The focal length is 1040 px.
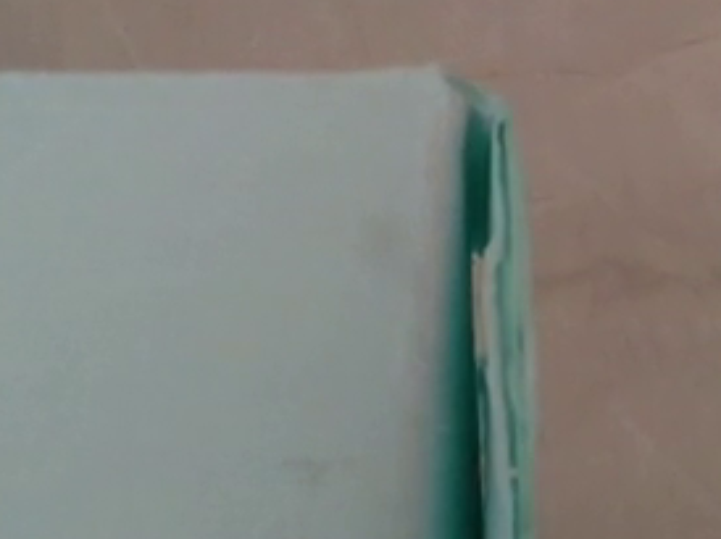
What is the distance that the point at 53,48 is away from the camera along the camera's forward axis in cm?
21.5

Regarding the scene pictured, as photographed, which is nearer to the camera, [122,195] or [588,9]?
[122,195]

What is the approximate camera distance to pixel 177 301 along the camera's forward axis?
0.06 metres

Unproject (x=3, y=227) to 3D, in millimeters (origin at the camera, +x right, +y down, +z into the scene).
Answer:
(-23, -3, 68)

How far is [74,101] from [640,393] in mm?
112

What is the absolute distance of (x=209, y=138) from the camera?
0.223 ft

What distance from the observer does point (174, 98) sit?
70 mm

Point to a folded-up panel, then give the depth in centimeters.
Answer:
[24, 429], 6.3 centimeters

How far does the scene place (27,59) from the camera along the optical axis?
216 mm

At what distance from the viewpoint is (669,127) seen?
17.5 cm

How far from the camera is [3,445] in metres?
0.06

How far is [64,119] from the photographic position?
7.1 cm

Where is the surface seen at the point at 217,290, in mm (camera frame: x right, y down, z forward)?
(-9, 1, 64)

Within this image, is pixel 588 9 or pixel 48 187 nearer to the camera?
pixel 48 187

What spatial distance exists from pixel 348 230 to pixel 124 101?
1.8cm
